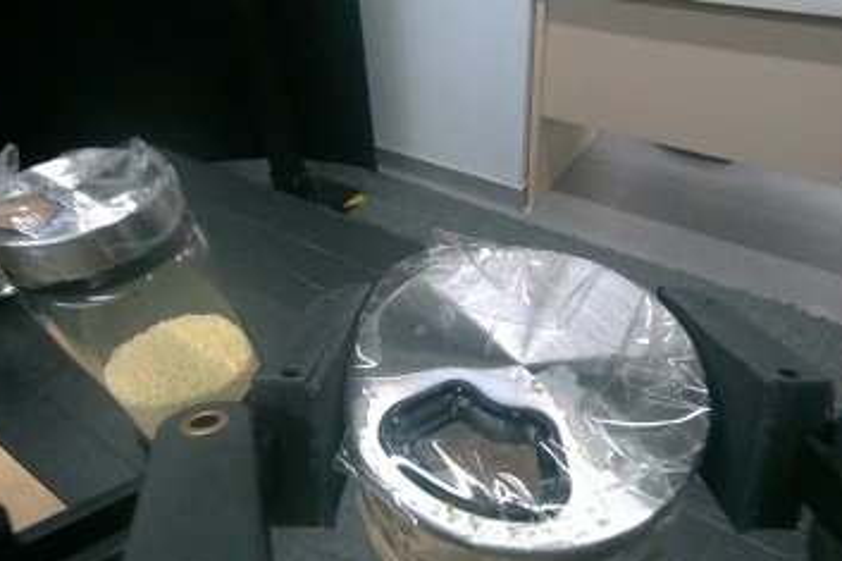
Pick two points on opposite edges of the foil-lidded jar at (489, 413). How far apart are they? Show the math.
True size ≈ 5.3 cm
Edges: (346, 390), (702, 449)
Size in the image = √((702 − 346)² + (449 − 390)²) = 361 px
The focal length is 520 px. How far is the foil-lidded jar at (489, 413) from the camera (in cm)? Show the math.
Distance = focal length × true size / size in the image = 520 × 5.3 / 361 = 7.6 cm
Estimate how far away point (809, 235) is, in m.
1.664
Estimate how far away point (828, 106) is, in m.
1.148
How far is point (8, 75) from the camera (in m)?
1.028
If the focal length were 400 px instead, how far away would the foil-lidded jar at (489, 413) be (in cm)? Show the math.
Distance = focal length × true size / size in the image = 400 × 5.3 / 361 = 5.9 cm
